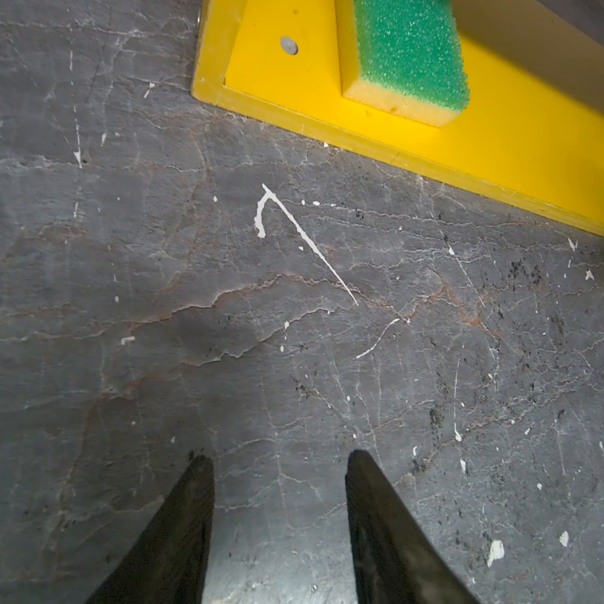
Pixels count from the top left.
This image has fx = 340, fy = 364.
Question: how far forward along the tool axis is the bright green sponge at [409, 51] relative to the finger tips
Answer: The bright green sponge at [409, 51]: 5.7in.

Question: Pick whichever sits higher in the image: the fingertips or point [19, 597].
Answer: The fingertips are higher in the image.

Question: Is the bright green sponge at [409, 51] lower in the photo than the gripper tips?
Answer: No.

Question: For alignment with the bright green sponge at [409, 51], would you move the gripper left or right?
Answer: Right!

